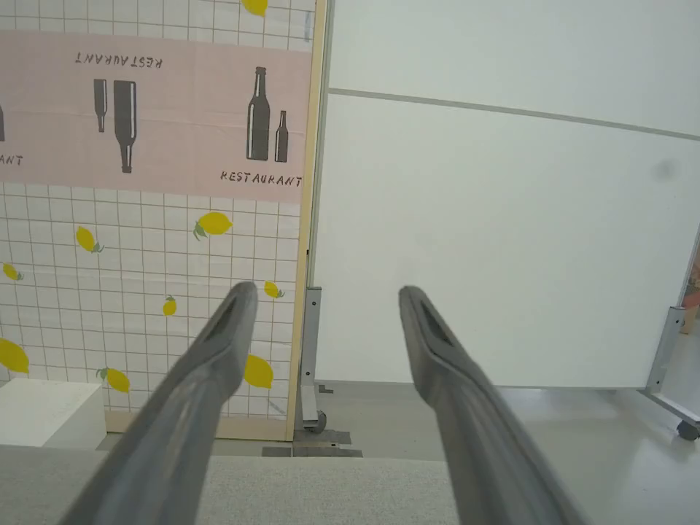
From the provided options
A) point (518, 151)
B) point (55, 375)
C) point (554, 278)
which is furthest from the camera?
point (554, 278)

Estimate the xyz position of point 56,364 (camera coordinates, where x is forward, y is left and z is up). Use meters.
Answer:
(0.787, 0.698, -0.246)

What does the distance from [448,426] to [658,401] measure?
1.488m

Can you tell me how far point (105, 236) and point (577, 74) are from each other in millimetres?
1191

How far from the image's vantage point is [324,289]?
1.005m

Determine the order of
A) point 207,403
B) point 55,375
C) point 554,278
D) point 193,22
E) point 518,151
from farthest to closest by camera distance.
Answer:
point 554,278
point 518,151
point 55,375
point 193,22
point 207,403

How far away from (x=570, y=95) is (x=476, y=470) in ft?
3.707

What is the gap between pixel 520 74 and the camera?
92.1 centimetres

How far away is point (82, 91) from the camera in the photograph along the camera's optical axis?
0.668m

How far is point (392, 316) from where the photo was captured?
1047mm

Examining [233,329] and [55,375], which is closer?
[233,329]

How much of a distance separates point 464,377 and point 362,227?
907mm

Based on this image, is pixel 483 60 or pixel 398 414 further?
pixel 398 414

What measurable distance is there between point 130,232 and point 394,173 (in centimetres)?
64.9

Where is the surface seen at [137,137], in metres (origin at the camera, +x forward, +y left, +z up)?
(0.702, 0.438, 0.259)

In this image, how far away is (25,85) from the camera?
648mm

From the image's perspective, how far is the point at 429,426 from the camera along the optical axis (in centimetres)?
101.8

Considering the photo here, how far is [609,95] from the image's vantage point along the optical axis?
962mm

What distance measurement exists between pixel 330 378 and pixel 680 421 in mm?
1031

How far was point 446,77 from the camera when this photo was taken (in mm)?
901

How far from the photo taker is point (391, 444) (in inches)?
37.15

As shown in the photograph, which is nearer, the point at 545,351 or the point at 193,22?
the point at 193,22

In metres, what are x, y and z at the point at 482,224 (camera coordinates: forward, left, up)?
(1.014, -0.356, 0.103)
